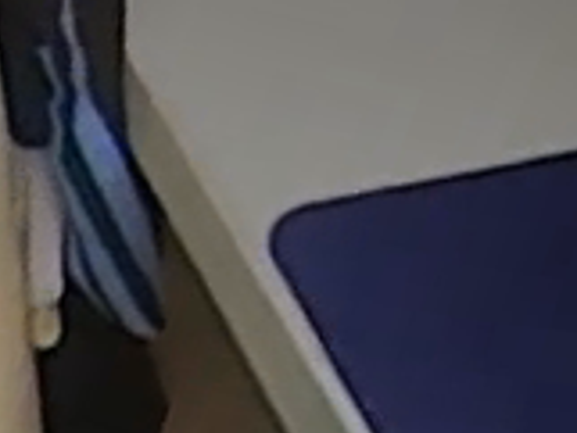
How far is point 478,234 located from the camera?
0.610m

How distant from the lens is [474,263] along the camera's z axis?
0.606 metres

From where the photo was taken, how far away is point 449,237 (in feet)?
2.003

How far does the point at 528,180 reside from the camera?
2.039 ft

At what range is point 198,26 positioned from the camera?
955 millimetres

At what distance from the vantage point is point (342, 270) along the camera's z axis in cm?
60.0

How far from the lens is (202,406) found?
90.4cm

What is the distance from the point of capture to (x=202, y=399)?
2.959ft
